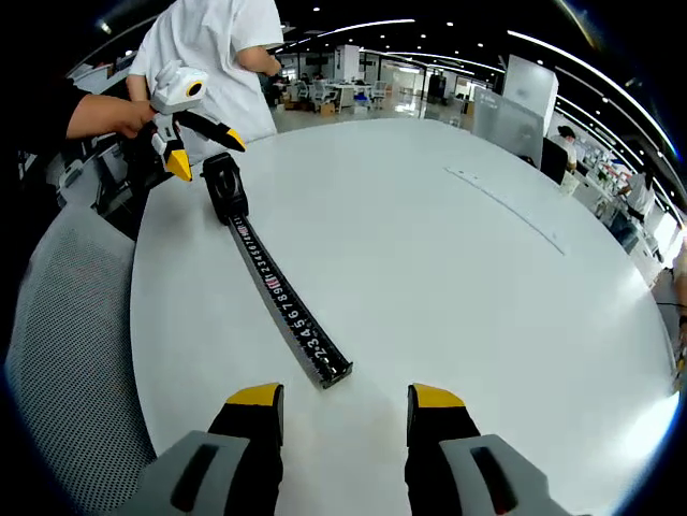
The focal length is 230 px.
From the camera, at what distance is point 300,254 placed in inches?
9.01

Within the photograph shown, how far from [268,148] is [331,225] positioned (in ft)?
1.19

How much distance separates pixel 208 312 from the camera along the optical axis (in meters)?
0.18

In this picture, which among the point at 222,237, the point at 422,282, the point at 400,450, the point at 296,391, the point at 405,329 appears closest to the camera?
the point at 400,450

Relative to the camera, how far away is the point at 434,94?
363.8 cm

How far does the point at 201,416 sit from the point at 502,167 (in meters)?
0.69

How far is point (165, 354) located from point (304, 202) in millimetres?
245

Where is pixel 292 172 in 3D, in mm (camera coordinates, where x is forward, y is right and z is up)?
(352, -90, 170)

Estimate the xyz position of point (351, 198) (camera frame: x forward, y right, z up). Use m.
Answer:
(0.292, 0.008, 0.099)

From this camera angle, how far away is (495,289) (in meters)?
0.20

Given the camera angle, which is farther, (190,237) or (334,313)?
(190,237)

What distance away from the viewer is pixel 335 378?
0.479 feet

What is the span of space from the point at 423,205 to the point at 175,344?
330mm

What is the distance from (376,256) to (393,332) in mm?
83

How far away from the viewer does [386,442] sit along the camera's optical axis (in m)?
0.12

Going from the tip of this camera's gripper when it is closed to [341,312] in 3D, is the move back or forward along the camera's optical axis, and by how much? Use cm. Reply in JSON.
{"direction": "forward", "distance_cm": 6.1}

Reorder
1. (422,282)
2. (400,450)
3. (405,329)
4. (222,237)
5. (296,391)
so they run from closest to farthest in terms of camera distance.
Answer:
1. (400,450)
2. (296,391)
3. (405,329)
4. (422,282)
5. (222,237)

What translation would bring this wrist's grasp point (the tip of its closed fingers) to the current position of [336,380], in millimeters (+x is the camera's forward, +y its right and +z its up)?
(22, -11, -13)

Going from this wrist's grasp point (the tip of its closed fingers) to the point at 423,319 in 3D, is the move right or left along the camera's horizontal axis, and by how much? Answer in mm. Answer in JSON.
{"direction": "right", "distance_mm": 61}

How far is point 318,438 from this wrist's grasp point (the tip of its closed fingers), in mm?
55

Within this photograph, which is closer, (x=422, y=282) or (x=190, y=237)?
(x=422, y=282)

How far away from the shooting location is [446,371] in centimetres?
15.2

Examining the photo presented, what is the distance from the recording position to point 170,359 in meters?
0.15

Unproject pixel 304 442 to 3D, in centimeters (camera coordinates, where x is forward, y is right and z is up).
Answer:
(12.1, -2.8, -11.5)

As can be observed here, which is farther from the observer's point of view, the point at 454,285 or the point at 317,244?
the point at 317,244

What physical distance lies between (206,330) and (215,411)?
7.4 centimetres

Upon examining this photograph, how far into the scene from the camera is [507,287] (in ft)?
0.65
